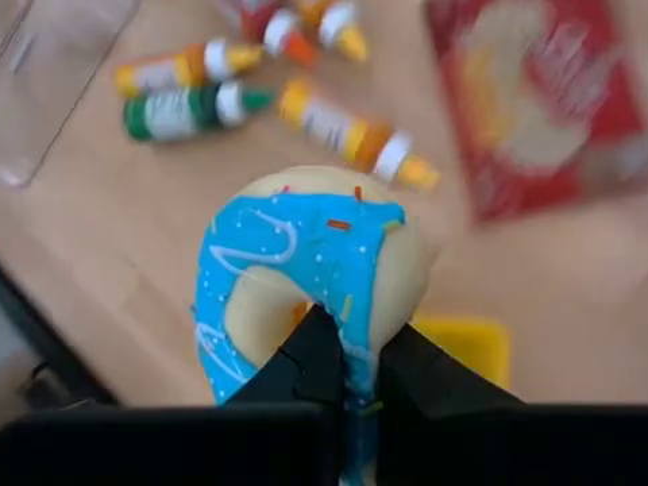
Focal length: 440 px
The spot at pixel (x=623, y=201) and the blue-iced donut located at (x=305, y=270): distance (millimeters)? A rough figure will do. 254
whats closer to the camera the desk located at (x=150, y=243) or the blue-iced donut located at (x=305, y=270) blue-iced donut
Depth of the spot at pixel (x=145, y=162) from the viewer (millimeters)? A rough figure will do. 361
Which is the more distant of the spot at pixel (x=623, y=201) and the spot at pixel (x=131, y=96)? spot at pixel (x=131, y=96)
What is the distance between the camera and the spot at pixel (x=450, y=83) (millimeters)? A rough figure will do. 287
what depth is the spot at pixel (x=132, y=309) at
Report lengths in millimeters. A rough figure will do. 354
